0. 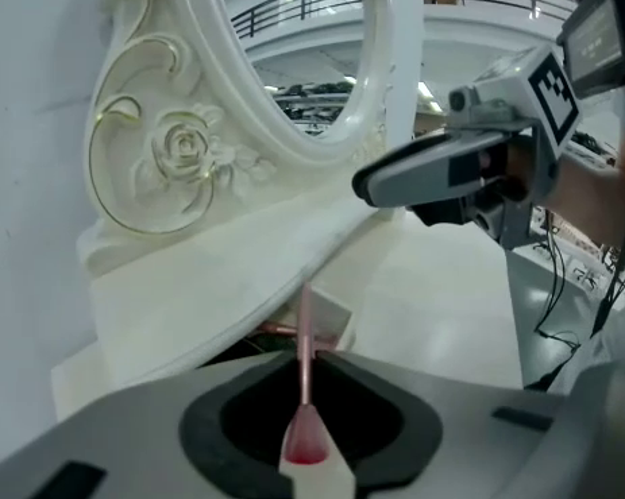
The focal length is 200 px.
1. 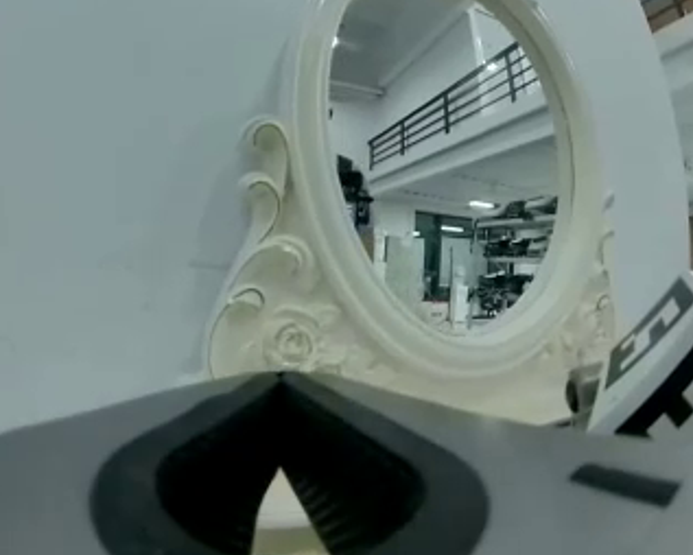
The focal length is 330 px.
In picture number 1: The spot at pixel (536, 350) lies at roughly 18.4 inches from the camera.
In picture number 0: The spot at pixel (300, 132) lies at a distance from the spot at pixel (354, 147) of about 7.4 inches.
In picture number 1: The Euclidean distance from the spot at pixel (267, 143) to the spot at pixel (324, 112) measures 2.8 inches.
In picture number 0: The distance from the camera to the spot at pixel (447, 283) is 12.0 inches.
